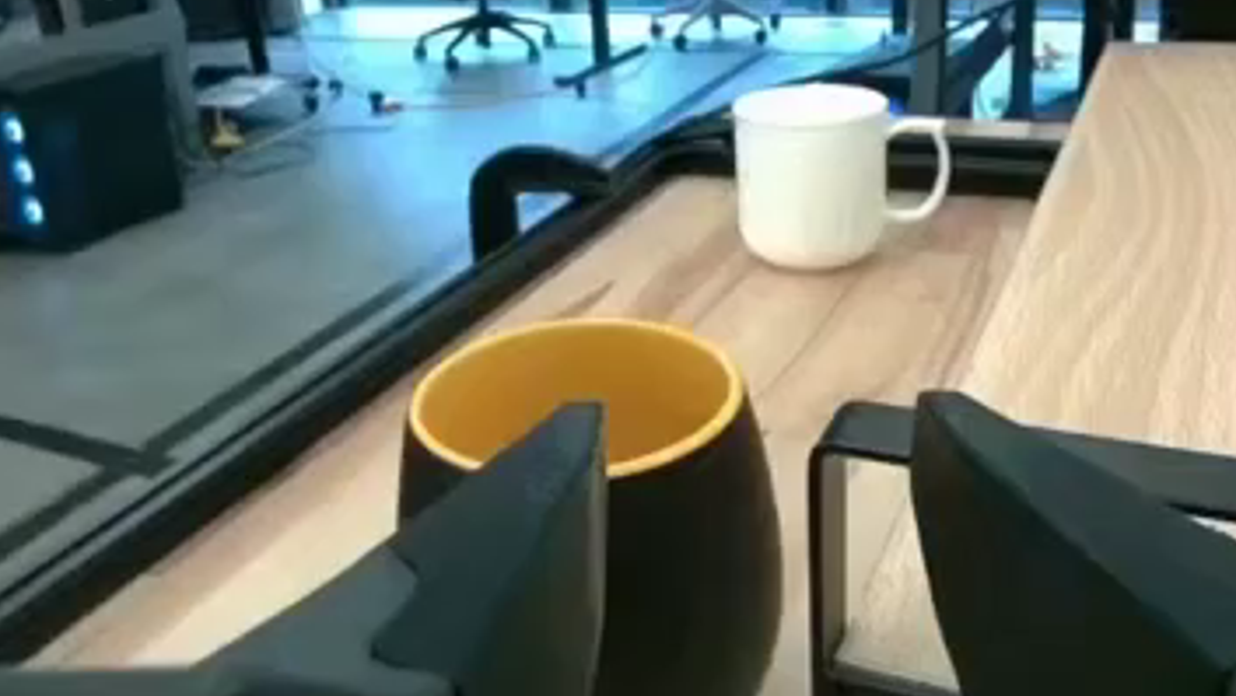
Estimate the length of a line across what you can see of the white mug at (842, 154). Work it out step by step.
Physical size ≈ 10.7 cm
Endpoints: (839, 87), (848, 265)
Size in pixels = √((848 − 839)² + (265 − 87)²) = 178 px
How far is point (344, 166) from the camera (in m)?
3.990
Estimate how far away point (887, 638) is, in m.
0.144
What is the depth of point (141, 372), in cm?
257.6
